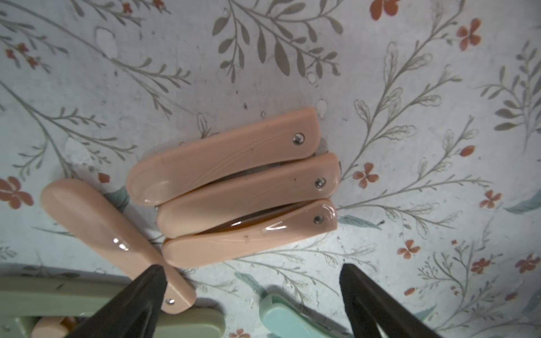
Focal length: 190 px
(1) Quick check: fingertips to the peach knife at (74,203), along the approach axis, how far, in centimetres? Answer in JSON.
Solution: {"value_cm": 1.5}
(2) What lateral offset do the fingertips have to make up to be aligned with the peach knife at (74,203), in centimetres? Answer in JSON. Use signs: + is left.
Solution: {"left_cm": 9.2}
(3) Teleop check: in the wrist view, should I jog up or down to line up with the peach knife at (74,203), and how far, in centimetres? Answer in JSON. Positive means down.
Solution: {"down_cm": -3.0}
